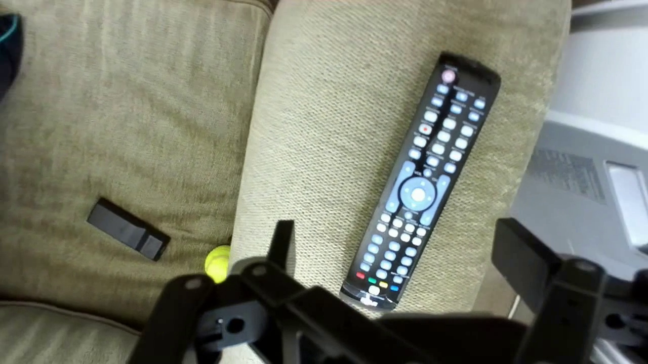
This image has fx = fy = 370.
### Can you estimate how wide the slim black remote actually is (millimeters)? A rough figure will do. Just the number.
47

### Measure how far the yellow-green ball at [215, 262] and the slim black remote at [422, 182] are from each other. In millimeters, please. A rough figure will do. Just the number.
435

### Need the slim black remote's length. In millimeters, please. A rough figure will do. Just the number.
209

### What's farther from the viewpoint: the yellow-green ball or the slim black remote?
yellow-green ball

